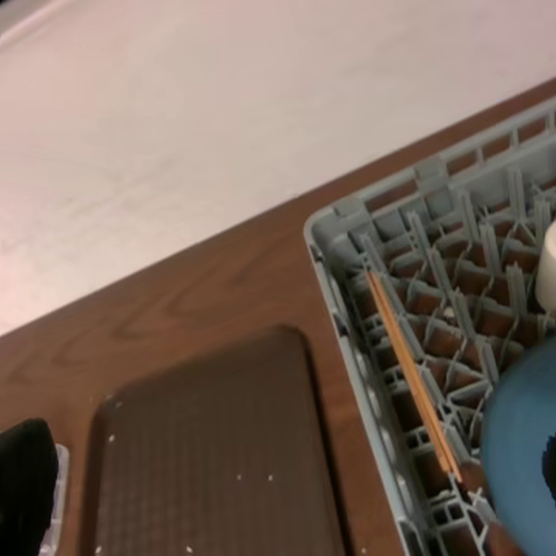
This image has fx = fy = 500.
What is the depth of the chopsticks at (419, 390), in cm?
52.2
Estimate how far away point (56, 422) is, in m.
0.690
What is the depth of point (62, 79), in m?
0.556
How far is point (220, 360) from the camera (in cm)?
62.6
